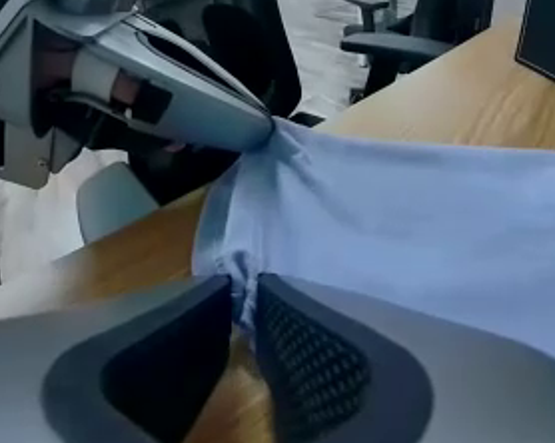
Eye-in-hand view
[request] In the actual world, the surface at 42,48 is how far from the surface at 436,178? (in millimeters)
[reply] 202 mm
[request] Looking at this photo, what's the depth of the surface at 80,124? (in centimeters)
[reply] 13.3 cm
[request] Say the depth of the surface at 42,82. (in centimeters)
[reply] 9.9 cm
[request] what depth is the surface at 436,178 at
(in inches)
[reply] 6.3 in
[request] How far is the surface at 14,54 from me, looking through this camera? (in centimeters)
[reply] 8.1 cm
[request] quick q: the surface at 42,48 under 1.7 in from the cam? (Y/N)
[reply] N
